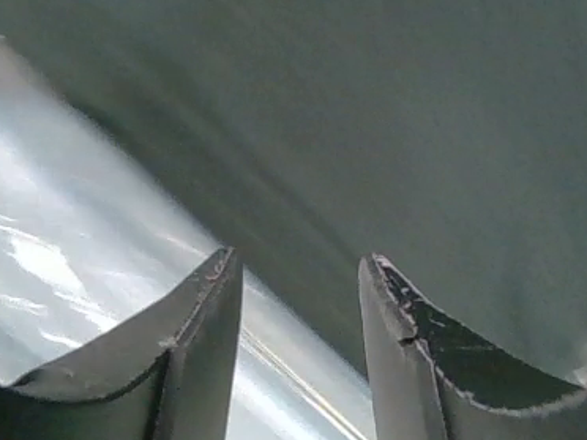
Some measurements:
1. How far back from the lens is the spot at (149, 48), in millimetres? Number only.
281
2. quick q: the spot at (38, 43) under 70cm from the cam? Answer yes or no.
yes
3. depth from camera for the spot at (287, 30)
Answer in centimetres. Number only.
26.0
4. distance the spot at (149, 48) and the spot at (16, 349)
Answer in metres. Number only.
0.228
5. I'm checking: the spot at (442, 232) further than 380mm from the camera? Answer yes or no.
no
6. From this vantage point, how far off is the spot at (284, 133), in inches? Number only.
11.0
